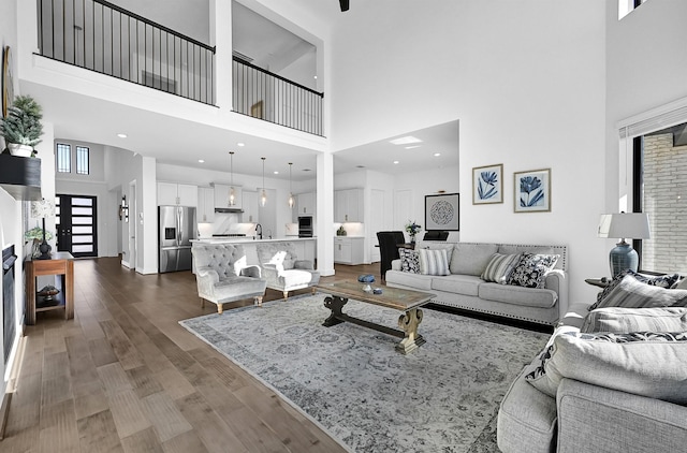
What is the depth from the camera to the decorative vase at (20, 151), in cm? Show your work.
Edge pixels: (7, 147), (34, 150)
Real size across the line of sight ~ 17.7 cm
Size in the image = sqrt((34 - 7)**2 + (150 - 147)**2) = 27 px
Focal length ~ 310 px
Distance = focal length * real size / size in the image = 310 * 17.7 / 27 = 203.2 cm
